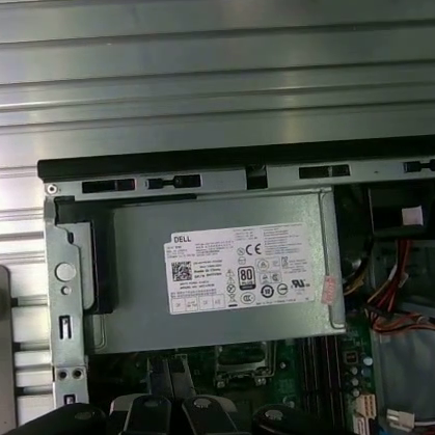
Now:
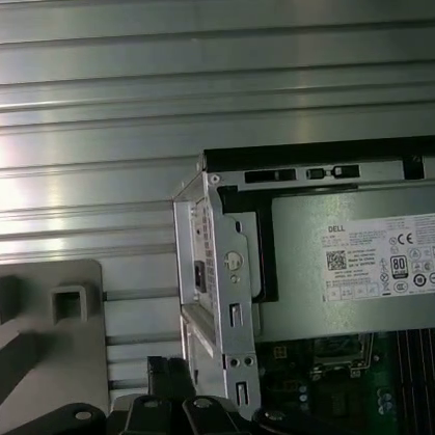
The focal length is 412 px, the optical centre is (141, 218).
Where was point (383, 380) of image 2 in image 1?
[290, 388]
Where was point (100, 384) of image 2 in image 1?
[6, 390]
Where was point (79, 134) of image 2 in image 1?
out of view
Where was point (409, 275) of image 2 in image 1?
[257, 286]
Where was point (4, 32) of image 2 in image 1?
out of view
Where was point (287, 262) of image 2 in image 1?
[130, 272]
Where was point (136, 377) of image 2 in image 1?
[43, 383]
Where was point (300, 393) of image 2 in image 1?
hidden
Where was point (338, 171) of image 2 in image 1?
[179, 181]
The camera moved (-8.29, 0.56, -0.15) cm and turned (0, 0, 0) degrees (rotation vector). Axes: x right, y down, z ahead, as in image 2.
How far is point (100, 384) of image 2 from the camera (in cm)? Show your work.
In image 1: (6, 390)
Lens distortion: small
With the camera's turn undone = (6, 390) rotated by (0, 0, 0) degrees = (6, 390)
Parallax in x = 6 - 100 = -94 px
Pixels from centre = 6 - 141 = -135 px
Depth = (focal length * move right - pixels from centre * move ahead) / parallax = (412 * (-8.29) - (-135) * (-0.15)) / (-94) = (-3415.48 - 20.25) / (-94) = -3435.73 / (-94) = 36.6 cm
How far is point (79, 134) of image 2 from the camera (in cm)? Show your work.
In image 1: out of view, so can't triangulate
Depth: about 37.9 cm
